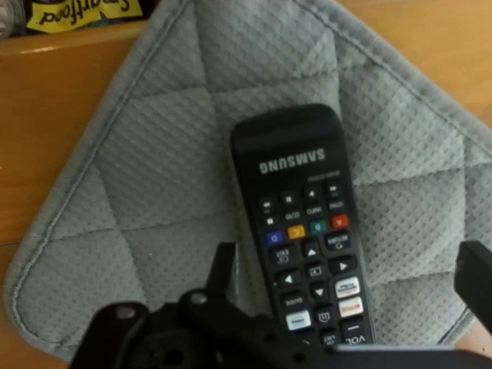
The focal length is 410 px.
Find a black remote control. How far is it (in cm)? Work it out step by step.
Position in the image: (288, 149)
Opposite edges: (254, 240), (357, 219)
Apparent size = √((357 - 254)² + (240 - 219)²) = 105 px
Physical size ≈ 4.6 cm
Depth = focal length · physical size / apparent size = 410 · 4.6 / 105 = 18.0 cm
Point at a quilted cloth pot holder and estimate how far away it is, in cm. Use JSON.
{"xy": [232, 60], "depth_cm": 16.5}
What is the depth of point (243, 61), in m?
0.17
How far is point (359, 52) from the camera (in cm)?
16.7
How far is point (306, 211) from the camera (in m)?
0.17
